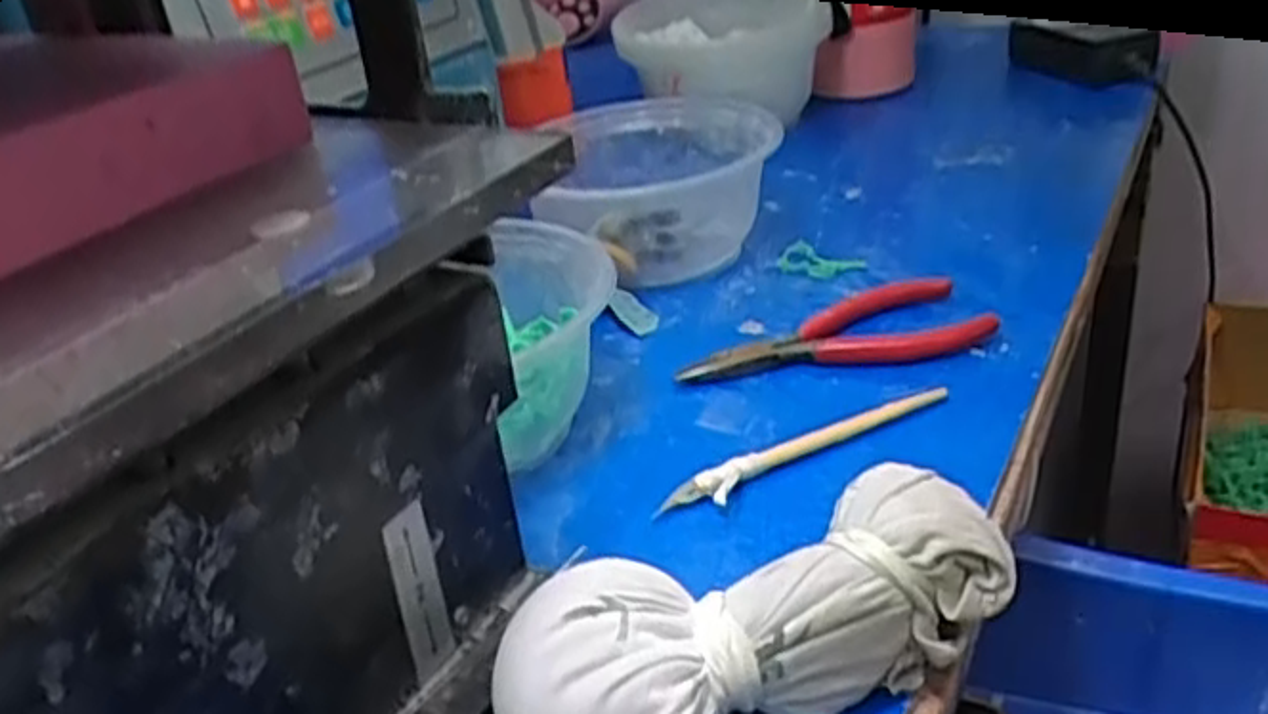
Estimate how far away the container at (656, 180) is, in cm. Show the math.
Edges: (531, 200), (760, 198)
Physical size across the view ≈ 11.7 cm
Size in the image = √((760 − 531)² + (200 − 198)²) = 229 px
Focal length ≈ 1080 px
Depth = focal length × physical size / size in the image = 1080 × 11.7 / 229 = 55.2 cm
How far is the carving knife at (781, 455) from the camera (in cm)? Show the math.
Edges: (654, 515), (944, 387)
Physical size across the view ≈ 11.1 cm
Size in the image = √((944 − 654)² + (515 − 387)²) = 317 px
Depth = focal length × physical size / size in the image = 1080 × 11.1 / 317 = 37.8 cm
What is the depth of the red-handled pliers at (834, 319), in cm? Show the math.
Edges: (675, 375), (998, 329)
Physical size across the view ≈ 13.3 cm
Size in the image = √((998 − 675)² + (375 − 329)²) = 326 px
Depth = focal length × physical size / size in the image = 1080 × 13.3 / 326 = 44.1 cm
